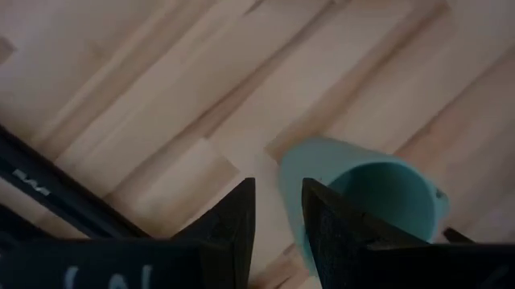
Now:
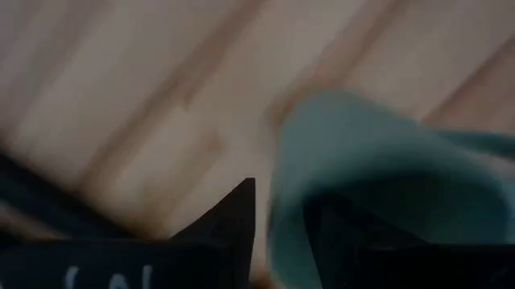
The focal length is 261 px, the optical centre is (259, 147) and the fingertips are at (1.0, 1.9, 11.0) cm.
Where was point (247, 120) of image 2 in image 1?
[255, 154]
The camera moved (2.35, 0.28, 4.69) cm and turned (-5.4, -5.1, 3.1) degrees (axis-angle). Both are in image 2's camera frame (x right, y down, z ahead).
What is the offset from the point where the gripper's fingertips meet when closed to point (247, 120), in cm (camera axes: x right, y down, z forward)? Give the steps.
Match in image 1: (255, 154)
Lens distortion: small
Without the rotation = (255, 154) rotated by (5.4, 5.1, -3.1) degrees = (278, 129)
Shift in x = 278 − 247 = 31 px
Pixels from centre = 278 − 259 = 19 px
Depth = (focal length × move right − pixels from centre × move ahead) / shift = (261 × 2.35 − 19 × 4.69) / 31 = (613.35 − 89.11) / 31 = 524.24 / 31 = 16.9 cm
Right of the camera = (x − centre x) × depth / focal length = (247 − 259) × 16.9 / 261 = -0.8 cm
Down from the camera = (y − centre y) × depth / focal length = (120 − 147) × 16.9 / 261 = -1.7 cm
From the fingertips = (right, down, depth) − fingertips = (-0.8, -1.7, 16.9) − (1.0, 1.9, 11.0) = (-1.8, -3.6, 5.9) cm
Between the fingers? no
